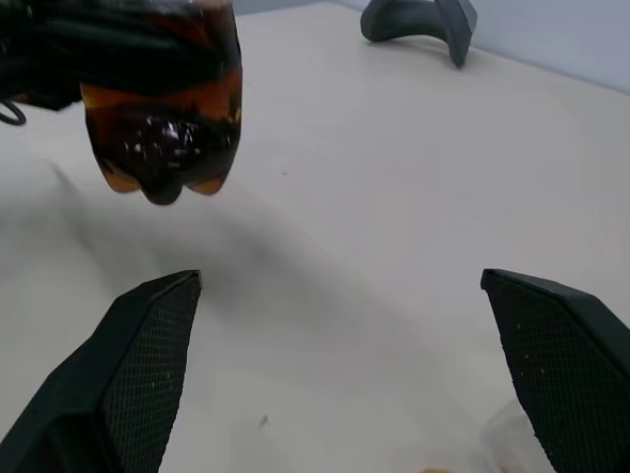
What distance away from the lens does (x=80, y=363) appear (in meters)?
0.062

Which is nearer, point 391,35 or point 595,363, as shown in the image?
point 595,363

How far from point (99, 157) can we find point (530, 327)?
0.587 feet

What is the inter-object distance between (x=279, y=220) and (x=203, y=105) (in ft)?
0.476

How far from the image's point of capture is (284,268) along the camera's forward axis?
0.273 metres

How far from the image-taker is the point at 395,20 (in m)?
0.635

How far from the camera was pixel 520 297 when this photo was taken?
8.9cm

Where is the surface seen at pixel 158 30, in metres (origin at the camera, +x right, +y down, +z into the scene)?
(-0.057, -0.075, 0.151)

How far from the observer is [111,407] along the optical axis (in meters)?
0.058

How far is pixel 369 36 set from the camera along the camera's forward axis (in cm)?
64.8

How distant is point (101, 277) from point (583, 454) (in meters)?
0.259

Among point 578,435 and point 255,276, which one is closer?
point 578,435

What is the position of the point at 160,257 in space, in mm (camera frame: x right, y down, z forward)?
(-101, 14, 272)

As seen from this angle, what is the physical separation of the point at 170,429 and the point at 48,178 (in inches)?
12.78

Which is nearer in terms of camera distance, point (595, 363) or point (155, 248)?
point (595, 363)

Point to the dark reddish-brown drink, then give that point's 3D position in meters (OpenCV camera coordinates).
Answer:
[161,147], at (-0.064, -0.037, 0.173)

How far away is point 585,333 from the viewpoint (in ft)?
0.228

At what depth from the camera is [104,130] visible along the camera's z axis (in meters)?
0.175
